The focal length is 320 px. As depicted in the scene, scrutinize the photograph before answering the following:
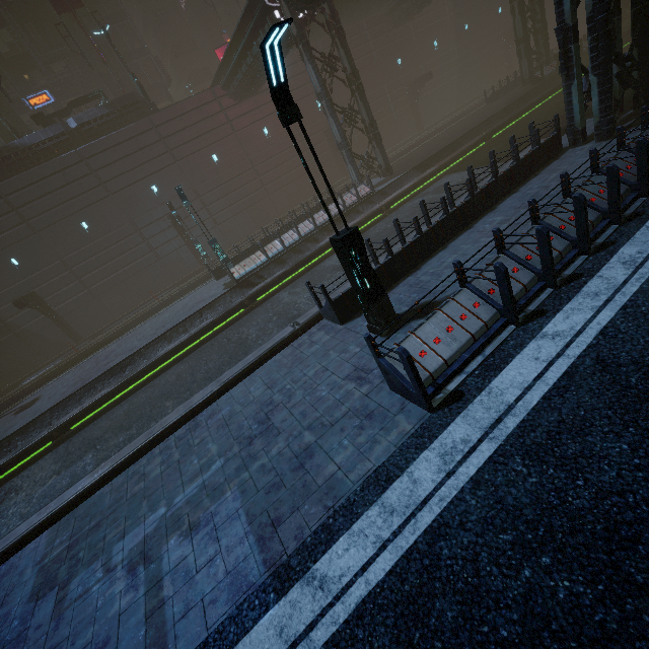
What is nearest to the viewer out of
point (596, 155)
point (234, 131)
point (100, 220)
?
point (596, 155)

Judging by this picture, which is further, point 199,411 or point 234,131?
point 234,131

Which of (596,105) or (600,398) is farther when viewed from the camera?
(596,105)

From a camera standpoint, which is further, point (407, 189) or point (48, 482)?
point (407, 189)

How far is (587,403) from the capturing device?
4.18 meters

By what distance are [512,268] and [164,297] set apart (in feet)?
81.9

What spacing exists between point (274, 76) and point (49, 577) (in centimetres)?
977

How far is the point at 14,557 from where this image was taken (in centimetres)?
709

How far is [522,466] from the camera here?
392 cm

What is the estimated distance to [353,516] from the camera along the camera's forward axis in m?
4.38

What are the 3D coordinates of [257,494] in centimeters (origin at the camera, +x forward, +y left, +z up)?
(543, 113, -284)

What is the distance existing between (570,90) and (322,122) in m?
27.3

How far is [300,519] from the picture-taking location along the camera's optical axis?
470cm

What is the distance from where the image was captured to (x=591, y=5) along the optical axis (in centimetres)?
925

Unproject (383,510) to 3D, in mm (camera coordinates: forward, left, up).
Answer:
(4254, -778, -2439)

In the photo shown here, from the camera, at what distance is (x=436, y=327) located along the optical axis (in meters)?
5.83

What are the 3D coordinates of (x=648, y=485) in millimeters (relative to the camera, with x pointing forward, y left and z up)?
(3256, -3251, -1613)

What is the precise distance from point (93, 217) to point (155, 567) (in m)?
29.2

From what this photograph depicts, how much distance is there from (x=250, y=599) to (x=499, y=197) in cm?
1216

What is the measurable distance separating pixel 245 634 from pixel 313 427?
2.95 m

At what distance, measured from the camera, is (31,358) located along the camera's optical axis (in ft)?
86.1

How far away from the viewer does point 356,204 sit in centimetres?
2073

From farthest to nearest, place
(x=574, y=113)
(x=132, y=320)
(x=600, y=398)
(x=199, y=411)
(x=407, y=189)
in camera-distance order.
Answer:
(x=132, y=320) → (x=407, y=189) → (x=574, y=113) → (x=199, y=411) → (x=600, y=398)
